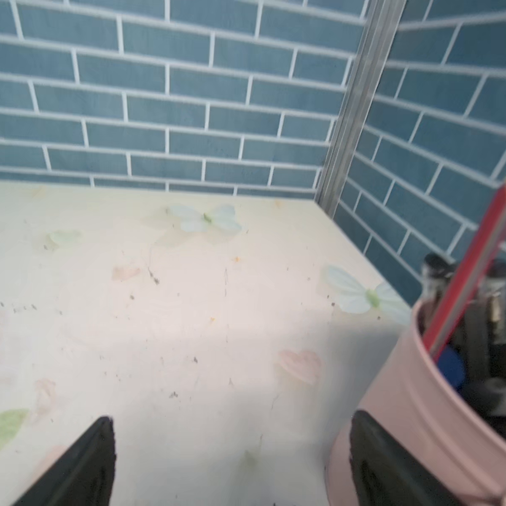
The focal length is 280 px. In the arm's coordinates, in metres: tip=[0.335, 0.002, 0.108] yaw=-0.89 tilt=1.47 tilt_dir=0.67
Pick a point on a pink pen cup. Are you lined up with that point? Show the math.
Pink pen cup: at (429, 415)
Where the gripper would land if lowered vertically: below the picture
Error right in the picture ≈ 0.075 m
Error up in the picture ≈ 0.007 m
Picture right, in the arm's axes = (cos(yaw), sin(yaw)) = (cos(-0.89), sin(-0.89)) = (0.629, -0.777)
Picture up, in the arm's axes = (-sin(yaw), cos(yaw)) = (0.777, 0.629)
Move = error right × picture right + error up × picture up = 0.075 × (0.629, -0.777) + 0.007 × (0.777, 0.629) = (0.053, -0.054) m
New position = tip + move = (0.335, 0.002) + (0.053, -0.054) = (0.388, -0.052) m
Length of the move = √(0.053² + (-0.054)²) = 0.076 m
Lined up (within 0.02 m)? 0.076 ≥ 0.02, so no
